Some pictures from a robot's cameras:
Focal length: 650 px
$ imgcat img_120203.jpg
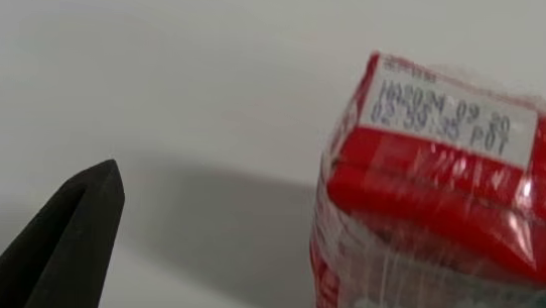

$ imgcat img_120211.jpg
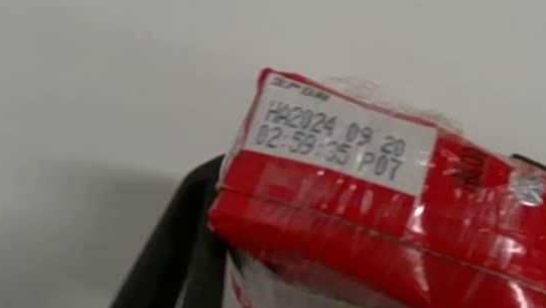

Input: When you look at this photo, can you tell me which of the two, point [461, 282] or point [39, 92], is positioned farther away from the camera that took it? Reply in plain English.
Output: Seen from the camera, of point [461, 282] and point [39, 92] the further one is point [39, 92].
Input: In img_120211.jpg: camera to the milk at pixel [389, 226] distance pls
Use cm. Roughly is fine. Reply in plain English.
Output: Relative to the camera, the milk at pixel [389, 226] sits at a depth of 8 centimetres.
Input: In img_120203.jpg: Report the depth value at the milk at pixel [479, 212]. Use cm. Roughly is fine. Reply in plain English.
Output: Seen from the camera, the milk at pixel [479, 212] lies at a depth of 9 centimetres.
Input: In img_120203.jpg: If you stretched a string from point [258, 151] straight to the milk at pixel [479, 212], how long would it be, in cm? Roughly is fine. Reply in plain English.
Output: A string stretched from point [258, 151] to the milk at pixel [479, 212] would measure 11 centimetres.
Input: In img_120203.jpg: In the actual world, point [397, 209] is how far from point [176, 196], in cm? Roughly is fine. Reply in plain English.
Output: distance from point [397, 209] to point [176, 196] is roughly 11 centimetres
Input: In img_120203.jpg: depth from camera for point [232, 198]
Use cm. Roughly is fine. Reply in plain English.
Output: From the look of it, point [232, 198] is 19 centimetres from the camera.
